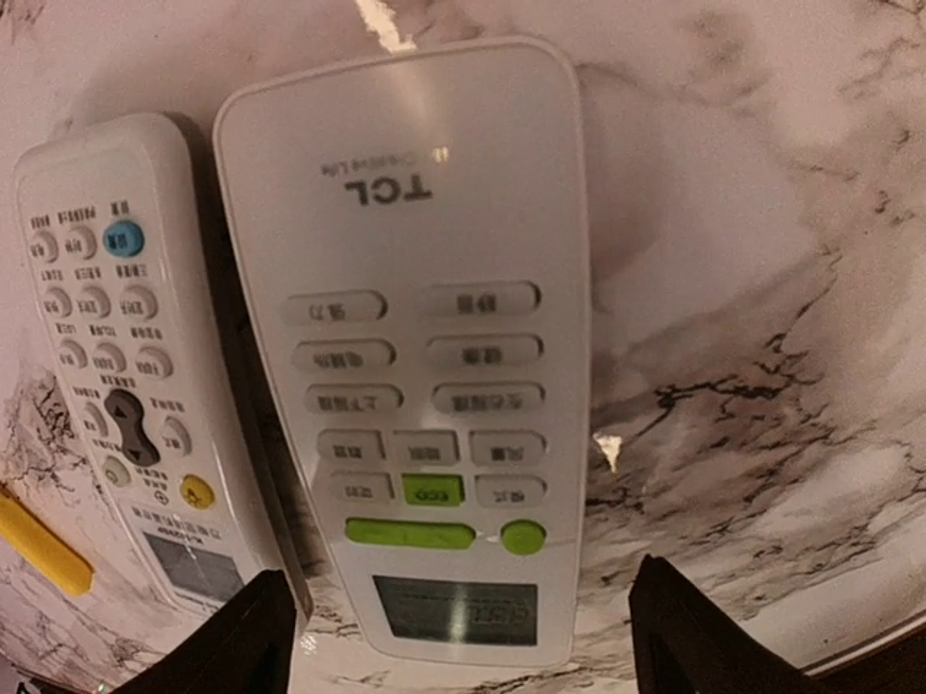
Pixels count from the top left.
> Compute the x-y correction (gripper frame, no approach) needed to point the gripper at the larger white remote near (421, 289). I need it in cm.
left by 0.7 cm, up by 6.2 cm
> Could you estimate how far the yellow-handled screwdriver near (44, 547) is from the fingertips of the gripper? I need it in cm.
roughly 20.0 cm
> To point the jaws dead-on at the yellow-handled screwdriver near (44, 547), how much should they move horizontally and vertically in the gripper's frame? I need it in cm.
left by 18.5 cm, down by 6.5 cm
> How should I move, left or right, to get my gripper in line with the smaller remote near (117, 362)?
left
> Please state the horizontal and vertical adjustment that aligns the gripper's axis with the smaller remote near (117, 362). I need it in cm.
left by 6.5 cm, up by 4.9 cm
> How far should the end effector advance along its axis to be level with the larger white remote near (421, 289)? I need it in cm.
roughly 0.7 cm
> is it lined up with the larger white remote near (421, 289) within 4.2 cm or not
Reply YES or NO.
NO
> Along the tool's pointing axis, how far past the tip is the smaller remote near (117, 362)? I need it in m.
roughly 0.008 m
